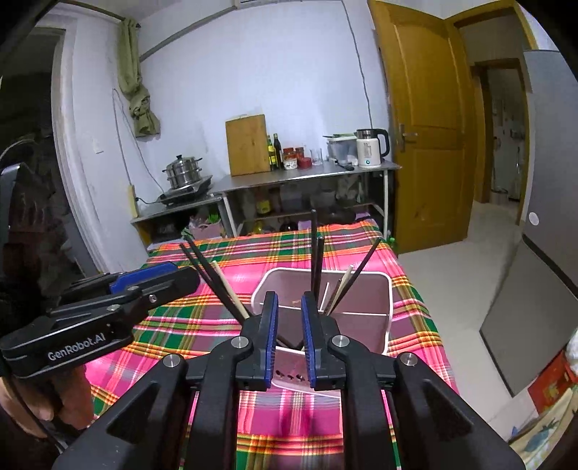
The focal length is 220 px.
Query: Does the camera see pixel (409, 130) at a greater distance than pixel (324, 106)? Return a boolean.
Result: false
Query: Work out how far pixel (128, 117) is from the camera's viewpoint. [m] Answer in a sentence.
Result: From the lens, pixel (128, 117) is about 1.18 m away.
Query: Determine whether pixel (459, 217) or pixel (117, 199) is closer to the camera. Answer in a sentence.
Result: In the comparison between pixel (459, 217) and pixel (117, 199), the closer to the camera is pixel (117, 199).
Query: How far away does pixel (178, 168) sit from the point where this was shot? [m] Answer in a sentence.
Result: The distance from the camera to pixel (178, 168) is 1.31 m.
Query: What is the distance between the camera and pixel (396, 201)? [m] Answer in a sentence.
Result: Along the camera's viewing axis, pixel (396, 201) is 1.41 m out.
